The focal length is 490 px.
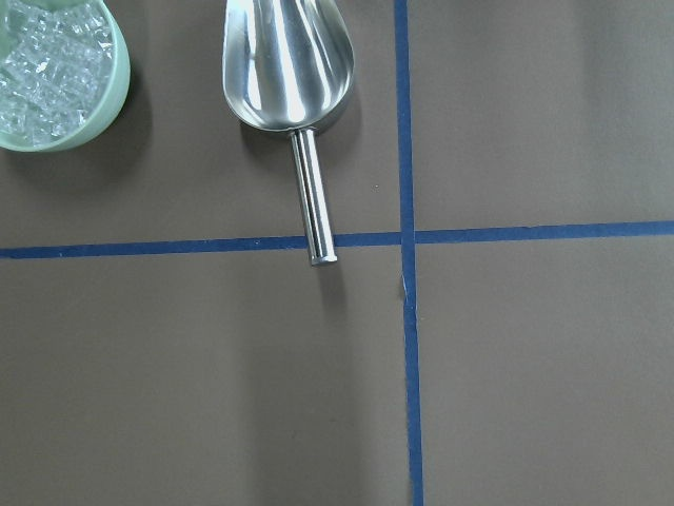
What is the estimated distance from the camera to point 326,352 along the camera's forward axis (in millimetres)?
379

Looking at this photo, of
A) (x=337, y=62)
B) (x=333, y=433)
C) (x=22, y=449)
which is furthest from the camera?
(x=22, y=449)

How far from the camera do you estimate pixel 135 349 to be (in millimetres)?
398

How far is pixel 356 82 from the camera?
381 millimetres

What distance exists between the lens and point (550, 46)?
0.364 metres

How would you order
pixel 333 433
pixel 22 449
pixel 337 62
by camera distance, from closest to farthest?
pixel 337 62 → pixel 333 433 → pixel 22 449

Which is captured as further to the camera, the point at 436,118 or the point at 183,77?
the point at 183,77

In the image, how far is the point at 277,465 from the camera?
382mm

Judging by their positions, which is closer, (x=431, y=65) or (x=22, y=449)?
(x=431, y=65)

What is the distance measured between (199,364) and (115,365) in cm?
7.2

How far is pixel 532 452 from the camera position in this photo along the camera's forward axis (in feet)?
1.176

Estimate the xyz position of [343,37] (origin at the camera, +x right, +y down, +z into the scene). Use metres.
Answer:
(0.004, -0.153, 0.347)

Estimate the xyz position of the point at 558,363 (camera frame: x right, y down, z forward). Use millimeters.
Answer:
(162, 82, 358)

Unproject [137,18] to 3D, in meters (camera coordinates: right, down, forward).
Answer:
(-0.167, -0.194, 0.404)

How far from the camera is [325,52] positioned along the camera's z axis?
35.8 cm

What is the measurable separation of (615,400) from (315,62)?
1.082 ft

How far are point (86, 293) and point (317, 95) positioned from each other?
24.9 centimetres

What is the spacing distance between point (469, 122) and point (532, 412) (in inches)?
8.71

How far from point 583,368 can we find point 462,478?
0.121 metres

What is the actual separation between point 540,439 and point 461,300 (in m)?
0.116

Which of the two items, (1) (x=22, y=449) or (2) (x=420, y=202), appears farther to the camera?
(1) (x=22, y=449)

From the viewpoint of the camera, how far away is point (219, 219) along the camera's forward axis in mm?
392

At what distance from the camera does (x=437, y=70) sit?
1.226 feet
